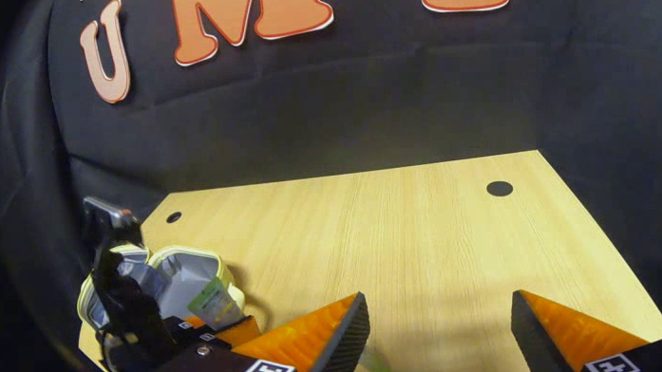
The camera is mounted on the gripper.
Input: Is the surface at (251, 158) nearer the camera than the surface at (534, 188) is? Return a boolean.
Output: False
Input: Which of these two is further from the camera: the surface at (424, 116), the surface at (198, 207)?
Output: Between the surface at (424, 116) and the surface at (198, 207), the more distant from the lens is the surface at (198, 207).
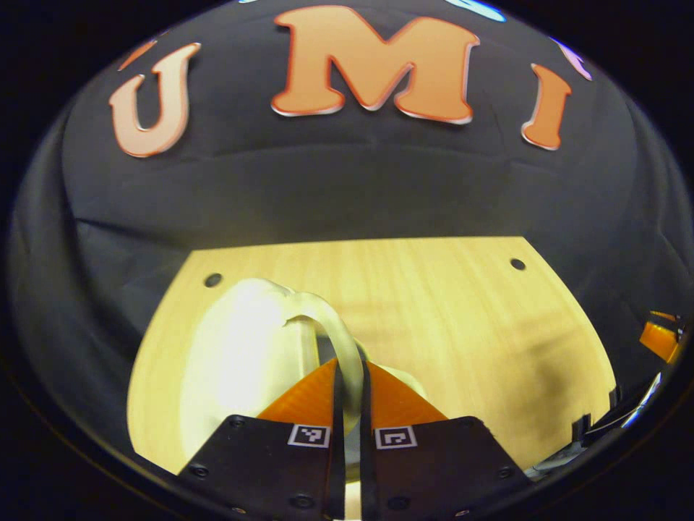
Input: Is the table located at (455, 318) nearer the camera than the surface at (321, 428) is? Return a boolean.
Output: False
Input: Which of these two is further from the camera: the surface at (364, 375), the surface at (340, 280)?
Output: Between the surface at (364, 375) and the surface at (340, 280), the more distant from the lens is the surface at (340, 280).
